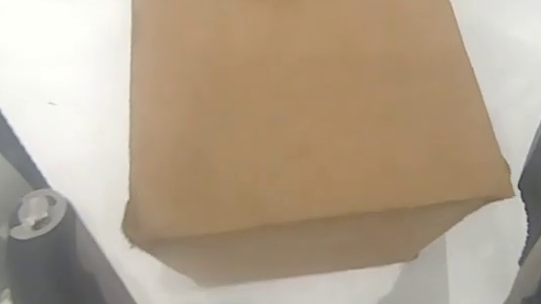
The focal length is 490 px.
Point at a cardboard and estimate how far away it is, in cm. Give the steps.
Location: (311, 117)
Edges: (131, 113), (479, 94)
Apparent span = √((479 - 131)² + (113 - 94)²) = 349 px
True span ≈ 7.9 cm
Distance from the camera = focal length · true span / apparent span = 490 · 7.9 / 349 = 11.1 cm
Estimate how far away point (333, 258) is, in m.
0.14
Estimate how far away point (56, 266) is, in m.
0.07
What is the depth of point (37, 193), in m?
0.08
